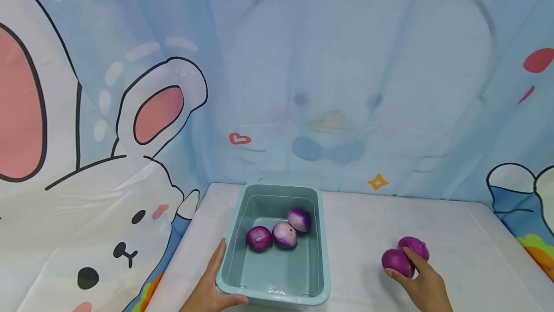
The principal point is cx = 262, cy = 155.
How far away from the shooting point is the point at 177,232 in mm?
676

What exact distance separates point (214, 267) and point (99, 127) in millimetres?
370

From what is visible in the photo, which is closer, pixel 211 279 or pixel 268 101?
pixel 211 279

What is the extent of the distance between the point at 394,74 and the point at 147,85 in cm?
54.4

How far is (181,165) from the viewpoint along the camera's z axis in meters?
0.637

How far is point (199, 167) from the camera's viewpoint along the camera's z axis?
77.2 cm

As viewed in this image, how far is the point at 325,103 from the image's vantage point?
0.544 meters

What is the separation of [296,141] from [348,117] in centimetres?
18.2

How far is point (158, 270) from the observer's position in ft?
1.871

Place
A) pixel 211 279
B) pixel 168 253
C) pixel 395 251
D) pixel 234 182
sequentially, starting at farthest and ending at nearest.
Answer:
pixel 234 182
pixel 168 253
pixel 395 251
pixel 211 279

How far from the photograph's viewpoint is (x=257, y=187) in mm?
637

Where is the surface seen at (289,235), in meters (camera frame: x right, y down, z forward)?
(0.078, 0.255, 0.613)

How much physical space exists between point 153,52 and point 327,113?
1.444 feet

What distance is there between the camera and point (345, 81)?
1.593 ft

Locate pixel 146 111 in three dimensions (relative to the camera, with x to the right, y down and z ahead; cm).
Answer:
(-26.3, -11.2, 48.2)

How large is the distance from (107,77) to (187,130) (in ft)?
0.852

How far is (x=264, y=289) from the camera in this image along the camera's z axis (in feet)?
1.815

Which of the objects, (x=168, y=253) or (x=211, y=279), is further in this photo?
(x=168, y=253)

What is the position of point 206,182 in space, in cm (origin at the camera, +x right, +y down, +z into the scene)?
(-22.6, 11.8, 85.7)

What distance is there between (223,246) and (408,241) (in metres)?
0.512

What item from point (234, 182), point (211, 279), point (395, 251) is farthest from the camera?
point (234, 182)

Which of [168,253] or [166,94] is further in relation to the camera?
[168,253]

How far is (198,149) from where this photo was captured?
0.730m
